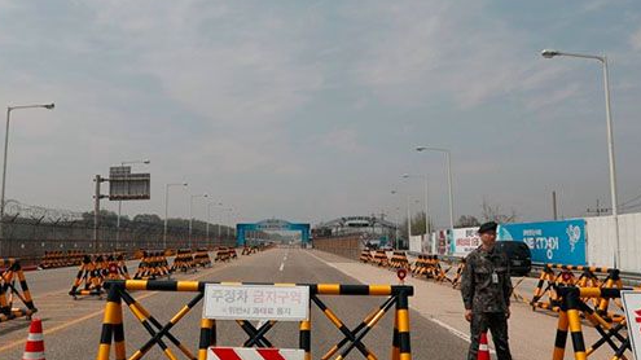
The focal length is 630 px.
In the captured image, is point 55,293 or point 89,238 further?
point 89,238

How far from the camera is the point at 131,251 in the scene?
5623cm

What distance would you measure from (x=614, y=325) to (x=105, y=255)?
15.3 meters

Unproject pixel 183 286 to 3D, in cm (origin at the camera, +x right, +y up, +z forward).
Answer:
(-139, -109, 631)

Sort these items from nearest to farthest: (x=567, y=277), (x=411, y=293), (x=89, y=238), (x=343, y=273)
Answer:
(x=411, y=293) → (x=567, y=277) → (x=343, y=273) → (x=89, y=238)

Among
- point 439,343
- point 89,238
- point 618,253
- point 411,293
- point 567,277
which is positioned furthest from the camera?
point 89,238

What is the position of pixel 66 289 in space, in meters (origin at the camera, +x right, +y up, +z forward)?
(-8.06, -3.48, 19.61)

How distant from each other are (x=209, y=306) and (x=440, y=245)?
143 feet

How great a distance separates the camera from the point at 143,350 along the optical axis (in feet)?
20.3

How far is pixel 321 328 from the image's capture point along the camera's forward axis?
11.2 metres

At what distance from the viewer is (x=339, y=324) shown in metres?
6.28

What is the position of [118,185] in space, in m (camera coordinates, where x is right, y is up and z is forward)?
(-19.82, -0.60, 61.00)

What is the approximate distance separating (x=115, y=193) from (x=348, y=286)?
189 feet

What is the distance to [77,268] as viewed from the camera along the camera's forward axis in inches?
1331

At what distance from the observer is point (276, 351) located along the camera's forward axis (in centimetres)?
594

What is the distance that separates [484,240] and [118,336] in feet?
13.7

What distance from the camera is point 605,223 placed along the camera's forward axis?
25699 millimetres

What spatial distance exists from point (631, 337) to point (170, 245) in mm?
74204

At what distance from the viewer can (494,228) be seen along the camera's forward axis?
7.33 meters

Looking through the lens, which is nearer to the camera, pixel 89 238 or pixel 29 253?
pixel 29 253

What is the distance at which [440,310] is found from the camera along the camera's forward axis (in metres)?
15.3

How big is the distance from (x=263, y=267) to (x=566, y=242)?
711 inches
